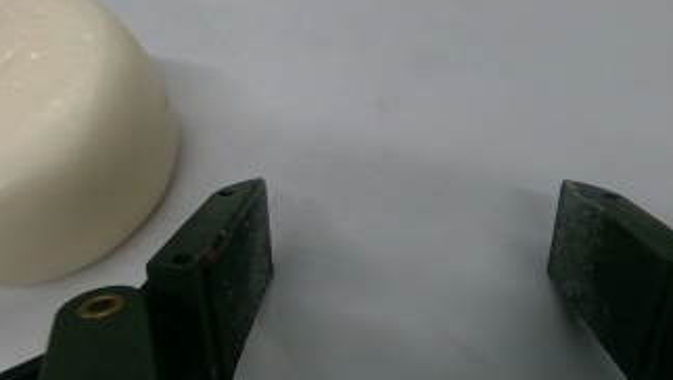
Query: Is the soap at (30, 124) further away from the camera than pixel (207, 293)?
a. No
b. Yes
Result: b
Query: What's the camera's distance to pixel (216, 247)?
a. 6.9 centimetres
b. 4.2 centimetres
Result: a
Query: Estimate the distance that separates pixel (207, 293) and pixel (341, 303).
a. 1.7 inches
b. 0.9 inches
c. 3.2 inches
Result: a
